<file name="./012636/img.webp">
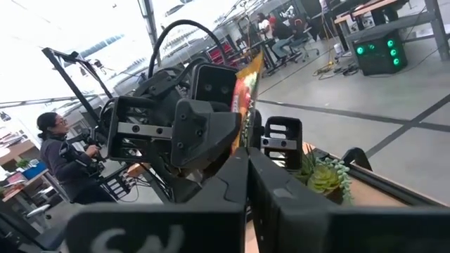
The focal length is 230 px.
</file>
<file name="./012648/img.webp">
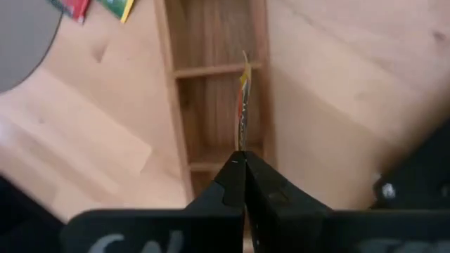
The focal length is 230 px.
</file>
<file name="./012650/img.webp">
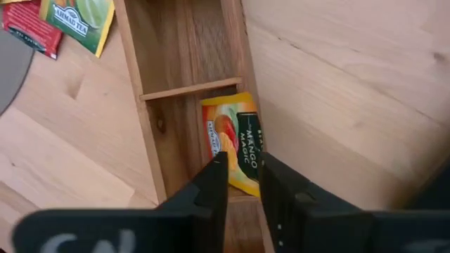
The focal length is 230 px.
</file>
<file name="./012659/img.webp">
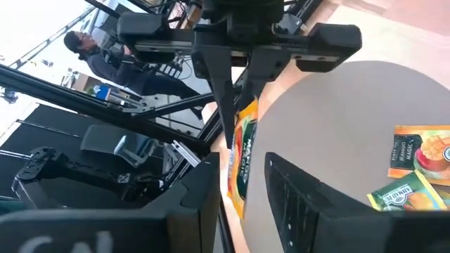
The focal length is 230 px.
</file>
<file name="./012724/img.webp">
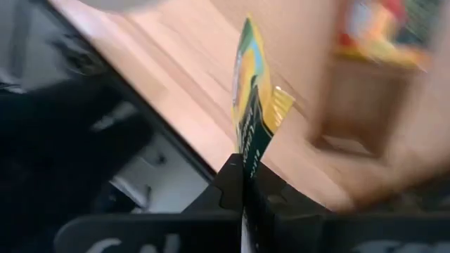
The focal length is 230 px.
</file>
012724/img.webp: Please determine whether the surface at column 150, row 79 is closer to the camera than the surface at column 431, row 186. No
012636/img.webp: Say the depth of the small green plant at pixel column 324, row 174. It's about 0.49 m away.
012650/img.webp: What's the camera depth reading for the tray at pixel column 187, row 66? The depth is 0.19 m.
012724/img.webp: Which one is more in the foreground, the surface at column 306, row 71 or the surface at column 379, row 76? That's the surface at column 379, row 76.
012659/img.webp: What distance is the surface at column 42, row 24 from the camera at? It's roughly 3.64 m from the lens.
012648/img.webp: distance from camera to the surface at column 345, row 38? 0.19 m, roughly.
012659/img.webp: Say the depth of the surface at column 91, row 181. I'd estimate 0.71 m.
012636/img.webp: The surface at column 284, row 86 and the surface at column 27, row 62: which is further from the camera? Probably the surface at column 284, row 86.
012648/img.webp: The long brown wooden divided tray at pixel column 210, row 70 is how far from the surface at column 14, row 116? 0.28 m
